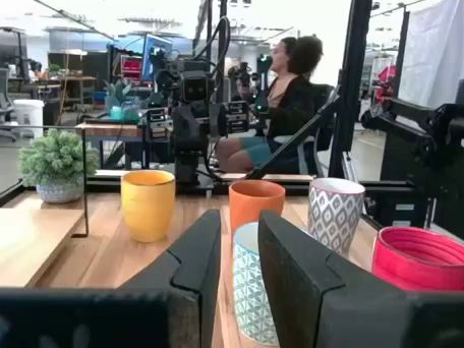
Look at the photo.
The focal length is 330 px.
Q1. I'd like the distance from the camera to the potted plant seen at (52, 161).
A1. 24.2 inches.

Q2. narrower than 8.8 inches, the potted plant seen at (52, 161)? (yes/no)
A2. Yes.

